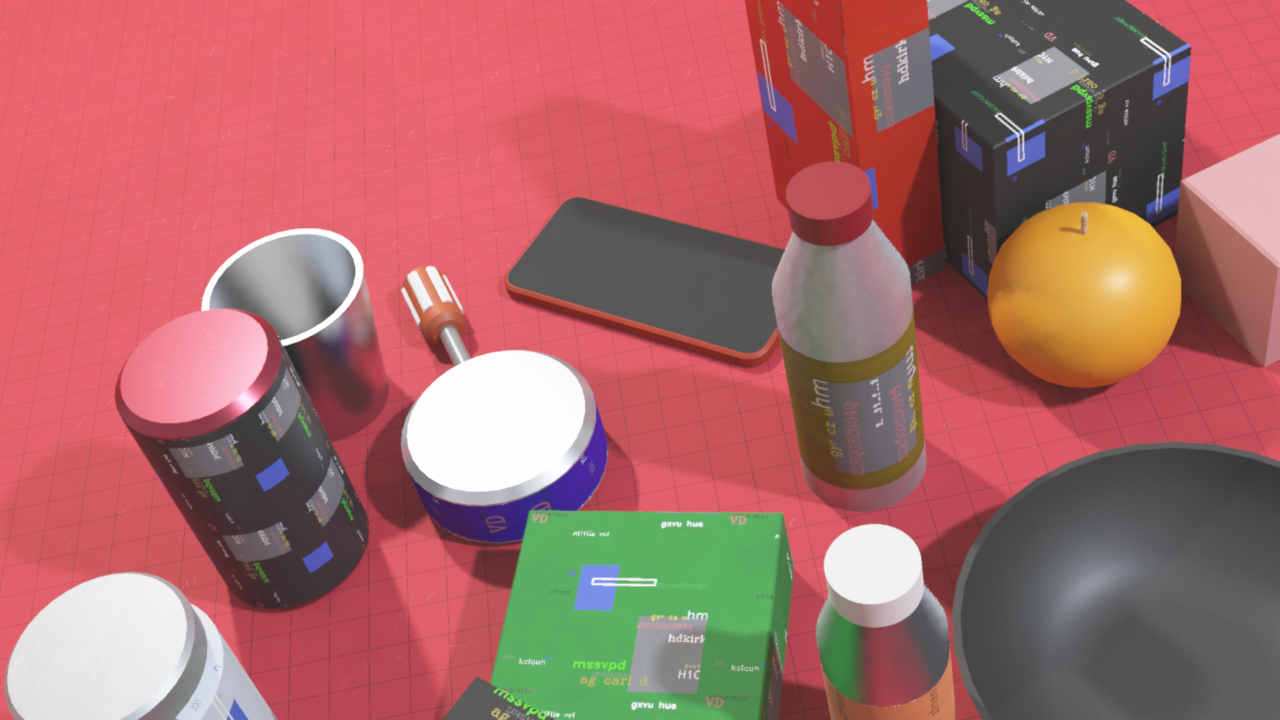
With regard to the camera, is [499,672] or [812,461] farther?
[812,461]

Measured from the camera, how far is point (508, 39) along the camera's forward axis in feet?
3.128

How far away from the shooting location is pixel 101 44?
1.025 meters

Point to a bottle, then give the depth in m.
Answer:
(848, 344), 0.616 m

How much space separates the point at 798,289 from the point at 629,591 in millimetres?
131

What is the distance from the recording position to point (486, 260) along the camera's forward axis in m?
0.833

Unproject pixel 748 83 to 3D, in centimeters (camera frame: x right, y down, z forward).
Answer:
(5.7, -14.6, 88.9)

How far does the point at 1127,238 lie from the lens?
671 millimetres

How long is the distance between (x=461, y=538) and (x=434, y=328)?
113 millimetres

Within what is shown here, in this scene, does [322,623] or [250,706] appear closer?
[250,706]

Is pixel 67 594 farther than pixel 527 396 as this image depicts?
No

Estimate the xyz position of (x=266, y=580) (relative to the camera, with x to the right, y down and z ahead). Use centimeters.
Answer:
(-15.3, 9.0, 69.1)

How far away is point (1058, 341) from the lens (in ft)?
2.205

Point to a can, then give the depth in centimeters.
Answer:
(504, 444), 70.4 centimeters

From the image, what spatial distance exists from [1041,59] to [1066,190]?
5.6 centimetres

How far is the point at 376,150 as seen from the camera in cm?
90.8

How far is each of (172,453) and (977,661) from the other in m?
0.305

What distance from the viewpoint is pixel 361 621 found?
2.295 feet

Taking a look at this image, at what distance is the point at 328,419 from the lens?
0.756 m
